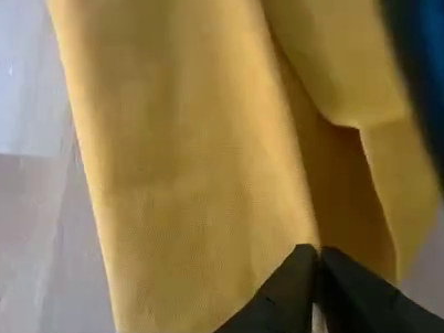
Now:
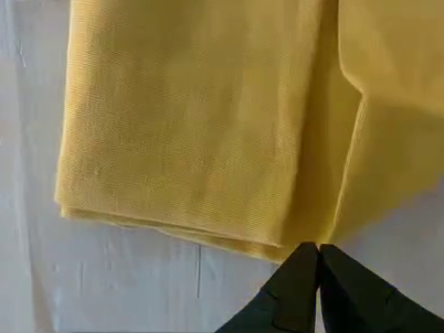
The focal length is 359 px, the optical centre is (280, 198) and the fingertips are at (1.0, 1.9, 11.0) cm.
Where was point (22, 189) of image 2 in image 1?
[47, 277]
